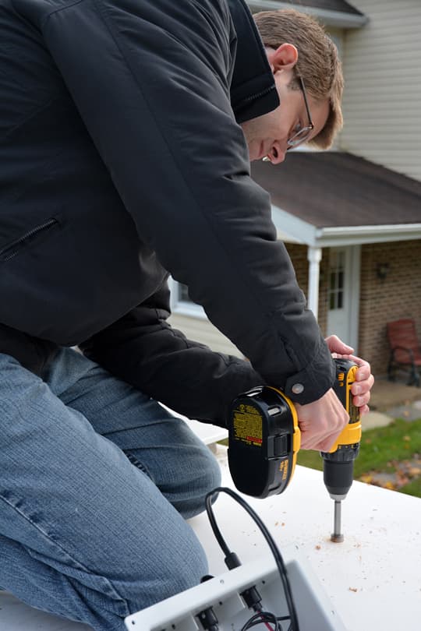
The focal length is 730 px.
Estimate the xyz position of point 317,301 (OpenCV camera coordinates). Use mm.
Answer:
(1507, -203, 10297)

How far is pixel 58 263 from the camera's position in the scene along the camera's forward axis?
1.71 m

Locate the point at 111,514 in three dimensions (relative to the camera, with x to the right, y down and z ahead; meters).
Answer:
(-0.23, 0.47, 1.71)

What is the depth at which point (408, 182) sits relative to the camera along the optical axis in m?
11.3

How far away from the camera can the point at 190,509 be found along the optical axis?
2381 millimetres

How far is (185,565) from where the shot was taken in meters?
1.77

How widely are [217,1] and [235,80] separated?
0.24m

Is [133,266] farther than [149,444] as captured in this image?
No

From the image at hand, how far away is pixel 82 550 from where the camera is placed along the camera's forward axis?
5.52 feet

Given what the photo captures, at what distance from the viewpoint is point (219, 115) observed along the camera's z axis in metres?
1.56

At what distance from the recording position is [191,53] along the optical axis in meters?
1.55

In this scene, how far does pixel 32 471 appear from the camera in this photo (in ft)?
5.47

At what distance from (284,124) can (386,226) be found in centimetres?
777

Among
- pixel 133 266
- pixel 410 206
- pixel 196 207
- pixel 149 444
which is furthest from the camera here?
pixel 410 206

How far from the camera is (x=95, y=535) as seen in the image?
66.4 inches

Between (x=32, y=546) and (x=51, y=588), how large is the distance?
12 cm

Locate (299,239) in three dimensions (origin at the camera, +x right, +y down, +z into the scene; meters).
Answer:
(1.08, -0.92, 8.83)

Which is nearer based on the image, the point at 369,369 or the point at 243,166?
the point at 243,166

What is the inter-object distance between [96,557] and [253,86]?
1.20 meters

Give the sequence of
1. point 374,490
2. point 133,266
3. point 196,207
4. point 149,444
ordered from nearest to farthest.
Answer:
point 196,207, point 133,266, point 149,444, point 374,490

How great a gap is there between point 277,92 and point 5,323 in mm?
902

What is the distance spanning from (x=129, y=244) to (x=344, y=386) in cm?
75
